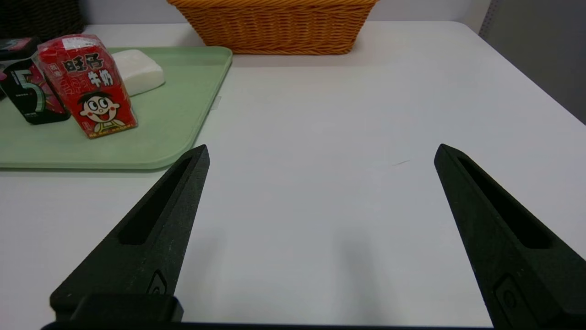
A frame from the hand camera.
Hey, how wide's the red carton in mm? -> The red carton is roughly 55 mm across.
